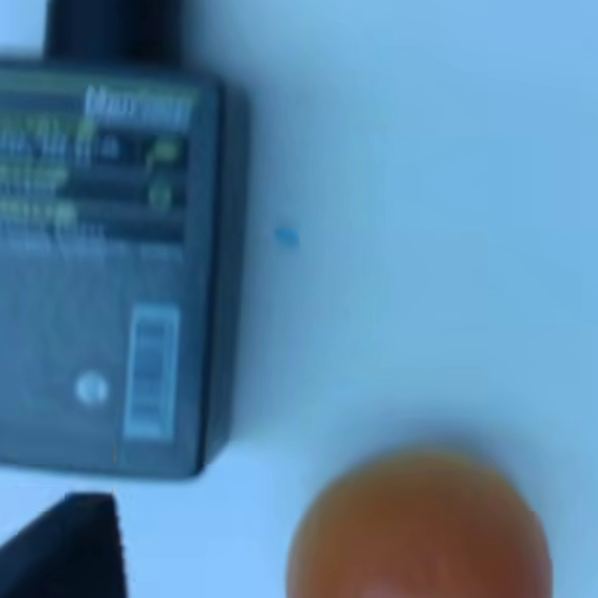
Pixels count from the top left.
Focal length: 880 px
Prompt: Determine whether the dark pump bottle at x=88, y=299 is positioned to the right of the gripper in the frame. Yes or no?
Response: No

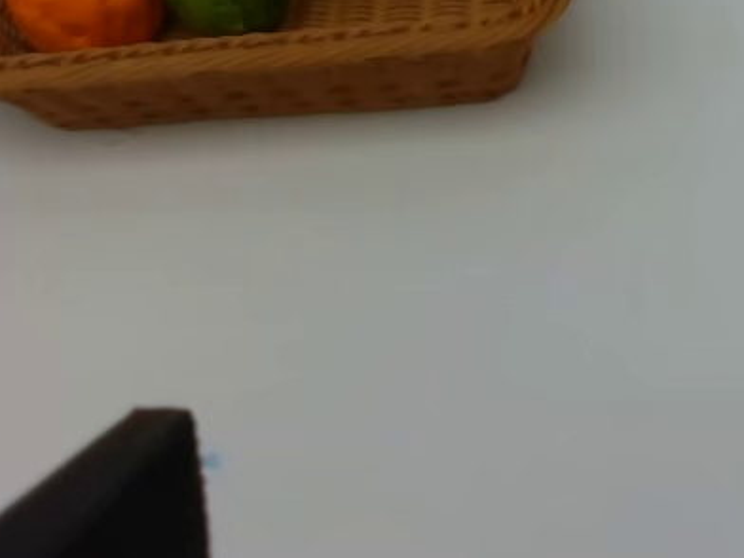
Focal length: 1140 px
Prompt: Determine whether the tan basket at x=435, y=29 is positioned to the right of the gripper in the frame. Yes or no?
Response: No

